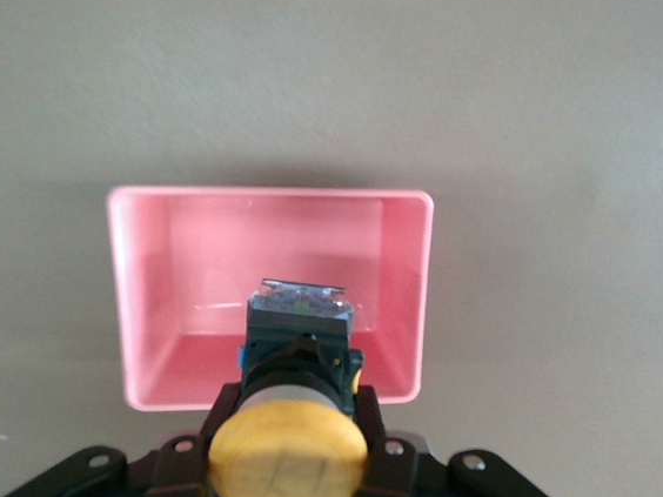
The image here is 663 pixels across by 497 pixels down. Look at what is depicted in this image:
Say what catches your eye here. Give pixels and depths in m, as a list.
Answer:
- yellow button (290, 457): 0.105 m
- pink box (407, 303): 0.240 m

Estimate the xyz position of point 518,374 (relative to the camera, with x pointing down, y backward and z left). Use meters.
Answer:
(0.089, -0.319, -0.132)

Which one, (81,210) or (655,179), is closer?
(81,210)

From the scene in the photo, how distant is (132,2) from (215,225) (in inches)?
4.99

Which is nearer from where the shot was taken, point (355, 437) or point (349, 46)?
point (355, 437)

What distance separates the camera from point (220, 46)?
250 millimetres

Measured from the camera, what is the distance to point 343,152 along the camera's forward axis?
27.0 cm

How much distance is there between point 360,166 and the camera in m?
0.27

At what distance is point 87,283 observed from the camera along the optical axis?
27.2 centimetres

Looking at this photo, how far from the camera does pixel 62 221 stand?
262 millimetres

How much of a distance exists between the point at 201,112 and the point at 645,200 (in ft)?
0.95

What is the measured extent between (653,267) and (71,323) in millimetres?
384

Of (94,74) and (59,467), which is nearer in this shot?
(59,467)

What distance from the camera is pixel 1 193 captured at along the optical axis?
25.5 centimetres

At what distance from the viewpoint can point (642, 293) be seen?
315 mm

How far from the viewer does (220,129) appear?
26.0 cm

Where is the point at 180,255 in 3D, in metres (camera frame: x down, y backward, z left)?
(0.004, -0.272, 0.091)

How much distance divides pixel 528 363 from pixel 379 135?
0.19 m
